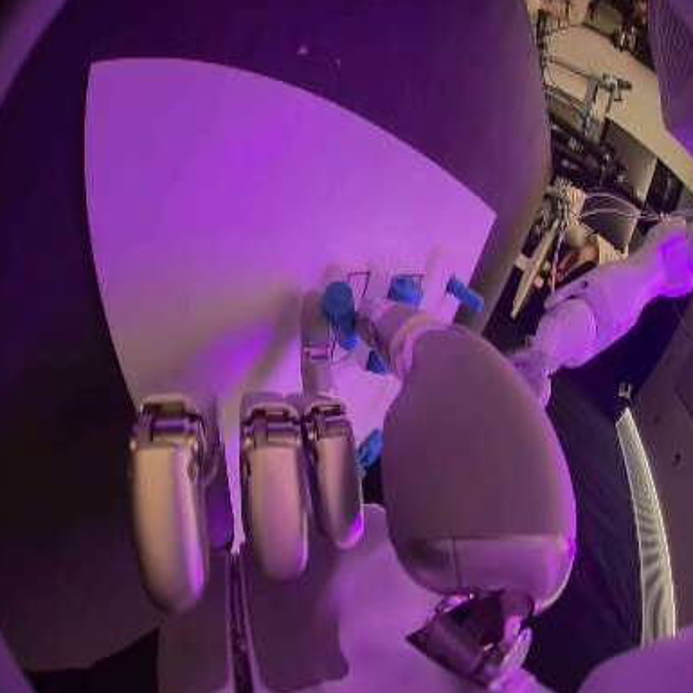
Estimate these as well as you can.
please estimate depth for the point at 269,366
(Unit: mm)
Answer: I'd estimate 141 millimeters.
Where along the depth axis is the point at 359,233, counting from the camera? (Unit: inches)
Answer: Estimated at 5.5 inches.
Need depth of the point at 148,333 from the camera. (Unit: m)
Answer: Maybe 0.080 meters.
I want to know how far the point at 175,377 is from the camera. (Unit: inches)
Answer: I'd say 3.9 inches.
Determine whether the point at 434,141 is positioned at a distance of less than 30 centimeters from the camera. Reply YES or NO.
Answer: YES.
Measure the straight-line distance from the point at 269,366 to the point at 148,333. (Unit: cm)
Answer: Looks like 7.2 centimeters.
